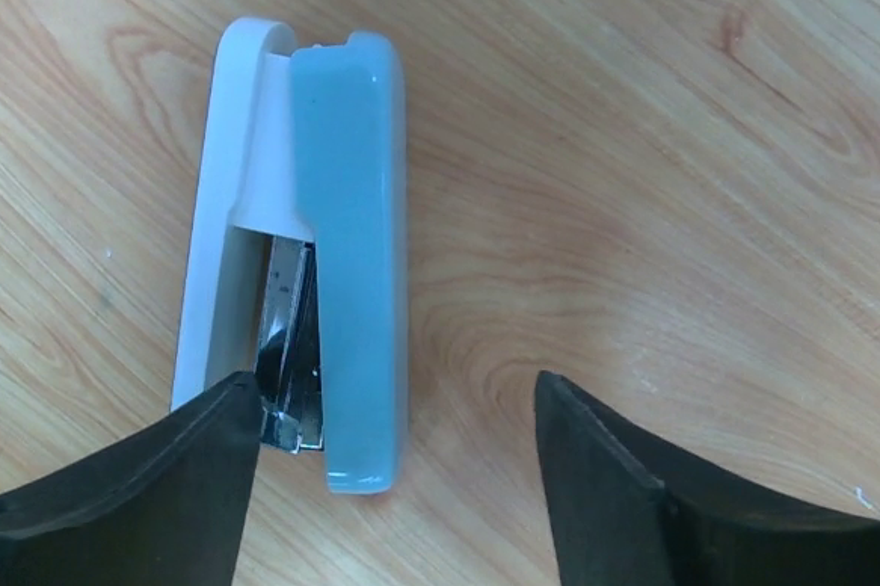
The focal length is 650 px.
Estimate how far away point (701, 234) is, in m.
0.152
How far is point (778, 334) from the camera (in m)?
0.155
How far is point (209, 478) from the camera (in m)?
0.110
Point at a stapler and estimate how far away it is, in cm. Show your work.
Location: (293, 307)
Edges: (285, 449), (333, 46)
Size in the image = sqrt((333 - 285)**2 + (449 - 46)**2) = 406 px
Physical size ~ 9.0 cm
Depth = focal length * physical size / size in the image = 650 * 9.0 / 406 = 14.4 cm
